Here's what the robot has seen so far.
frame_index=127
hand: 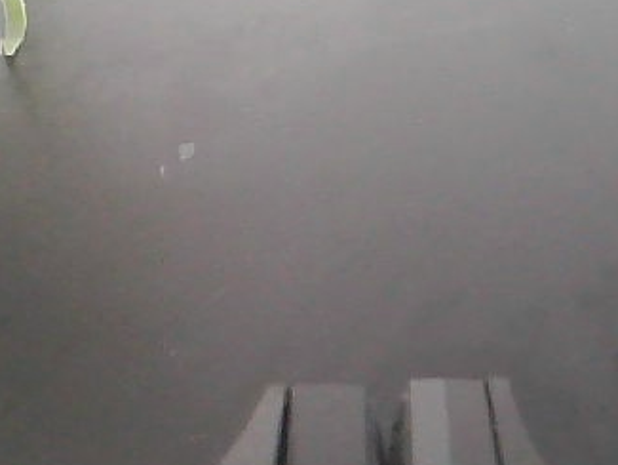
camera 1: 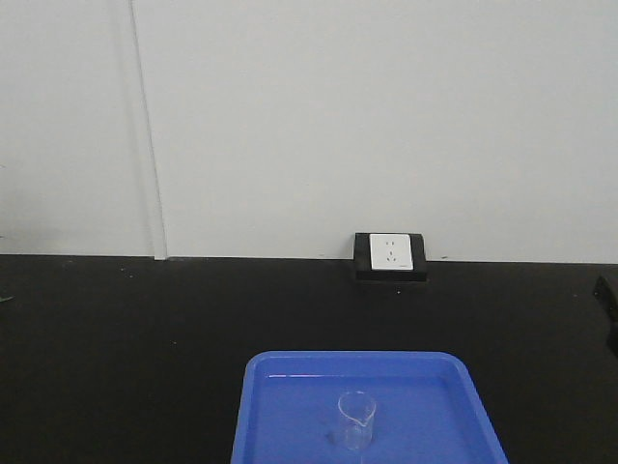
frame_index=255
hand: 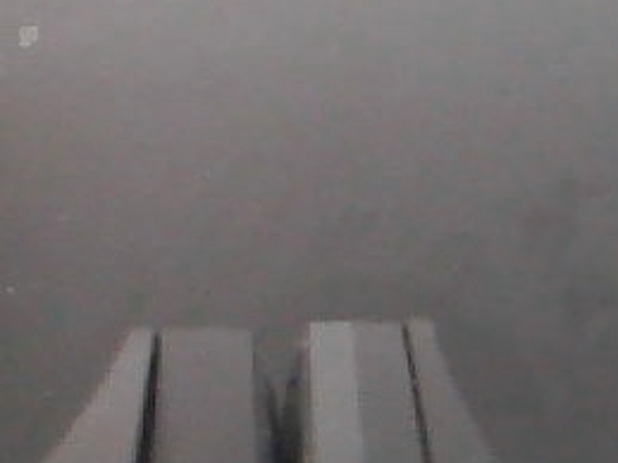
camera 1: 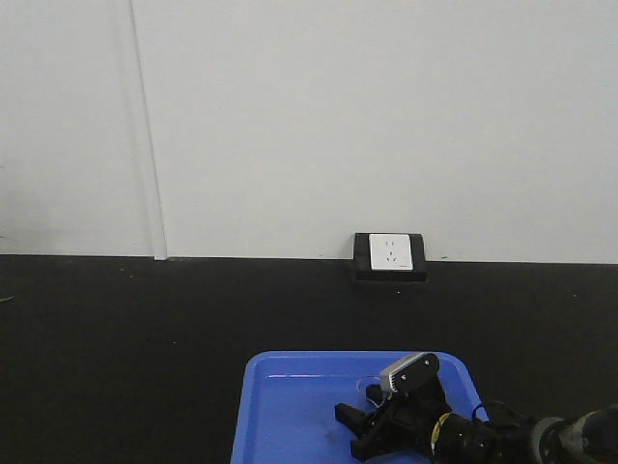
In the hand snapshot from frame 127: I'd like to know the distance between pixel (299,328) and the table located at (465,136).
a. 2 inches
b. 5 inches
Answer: b.
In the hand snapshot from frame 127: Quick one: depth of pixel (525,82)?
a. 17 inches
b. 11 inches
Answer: a.
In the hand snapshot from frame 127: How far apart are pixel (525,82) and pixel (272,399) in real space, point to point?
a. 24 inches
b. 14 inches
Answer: b.
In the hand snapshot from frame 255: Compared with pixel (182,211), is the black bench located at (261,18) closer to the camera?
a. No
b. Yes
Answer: a.
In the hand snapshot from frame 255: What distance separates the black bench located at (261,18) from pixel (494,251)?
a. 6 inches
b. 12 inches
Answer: a.
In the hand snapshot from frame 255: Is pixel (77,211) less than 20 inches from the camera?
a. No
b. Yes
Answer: b.
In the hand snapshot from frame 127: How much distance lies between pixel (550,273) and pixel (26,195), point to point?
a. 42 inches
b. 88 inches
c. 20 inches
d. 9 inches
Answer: d.
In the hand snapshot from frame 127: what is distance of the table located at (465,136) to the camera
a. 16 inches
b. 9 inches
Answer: a.
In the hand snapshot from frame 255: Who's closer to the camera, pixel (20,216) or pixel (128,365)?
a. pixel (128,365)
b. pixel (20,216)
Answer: a.
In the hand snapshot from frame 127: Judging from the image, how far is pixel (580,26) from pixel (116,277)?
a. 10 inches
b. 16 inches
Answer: a.
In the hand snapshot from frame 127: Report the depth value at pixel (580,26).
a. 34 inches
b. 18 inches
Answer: b.
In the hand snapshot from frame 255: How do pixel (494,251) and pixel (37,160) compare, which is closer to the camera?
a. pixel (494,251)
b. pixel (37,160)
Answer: a.
